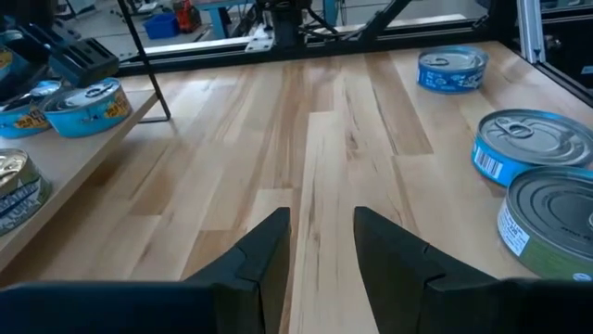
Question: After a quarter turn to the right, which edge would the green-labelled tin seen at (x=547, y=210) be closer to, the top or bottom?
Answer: bottom

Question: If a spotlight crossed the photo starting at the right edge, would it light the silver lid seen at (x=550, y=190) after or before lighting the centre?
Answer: before

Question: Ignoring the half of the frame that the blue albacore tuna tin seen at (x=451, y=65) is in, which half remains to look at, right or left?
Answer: left

